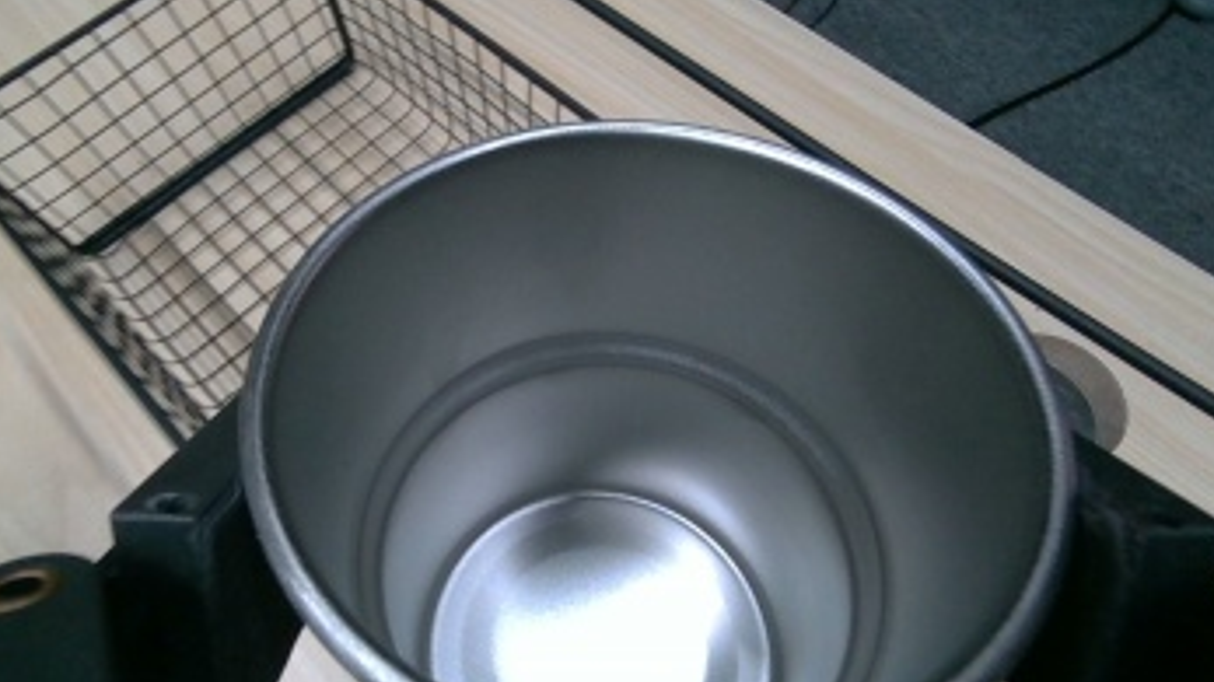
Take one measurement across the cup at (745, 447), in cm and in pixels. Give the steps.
Real size ≈ 7.6 cm
Endpoints: (239, 447), (1072, 447)
Size in the image = 1072 − 239 = 833 px
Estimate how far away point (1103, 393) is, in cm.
26.5
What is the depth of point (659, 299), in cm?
11.1
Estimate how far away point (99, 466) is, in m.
0.270
